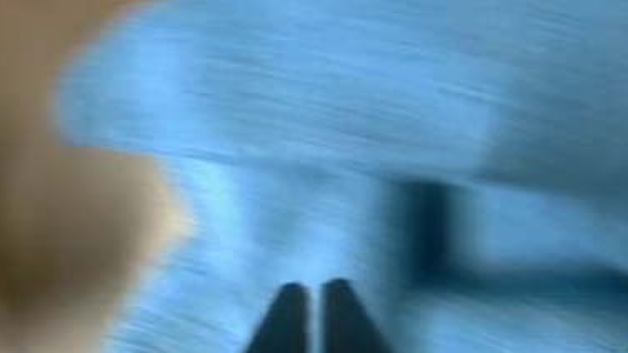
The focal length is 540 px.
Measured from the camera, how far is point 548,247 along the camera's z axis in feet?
0.50

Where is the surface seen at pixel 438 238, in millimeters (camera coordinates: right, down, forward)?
(36, 18, 161)

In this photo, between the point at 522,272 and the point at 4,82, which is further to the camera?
the point at 4,82

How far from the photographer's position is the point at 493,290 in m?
0.16

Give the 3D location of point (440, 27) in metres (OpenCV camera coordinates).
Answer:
(0.034, -0.040, 0.143)

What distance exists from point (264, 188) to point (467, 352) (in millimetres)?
75

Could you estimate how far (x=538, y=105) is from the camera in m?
0.14

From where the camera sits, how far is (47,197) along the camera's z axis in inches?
8.71

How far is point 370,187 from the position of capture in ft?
0.52

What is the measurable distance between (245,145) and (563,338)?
104 millimetres

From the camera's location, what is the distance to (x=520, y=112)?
141mm

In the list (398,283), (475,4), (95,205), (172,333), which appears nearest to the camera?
(475,4)

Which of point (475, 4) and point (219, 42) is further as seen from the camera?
point (219, 42)

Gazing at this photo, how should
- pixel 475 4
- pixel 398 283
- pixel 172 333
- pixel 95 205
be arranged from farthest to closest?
1. pixel 95 205
2. pixel 172 333
3. pixel 398 283
4. pixel 475 4

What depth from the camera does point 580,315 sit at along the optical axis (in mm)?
148

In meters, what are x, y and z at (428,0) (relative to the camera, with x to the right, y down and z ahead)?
(0.031, -0.048, 0.143)

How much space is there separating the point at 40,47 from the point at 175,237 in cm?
9.1

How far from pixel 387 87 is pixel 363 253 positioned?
0.161 feet

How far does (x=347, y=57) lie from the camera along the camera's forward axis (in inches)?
5.97

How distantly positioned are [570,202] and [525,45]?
0.145ft

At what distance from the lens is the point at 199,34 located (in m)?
0.17

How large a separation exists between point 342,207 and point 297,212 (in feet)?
0.05

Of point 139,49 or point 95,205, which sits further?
point 95,205
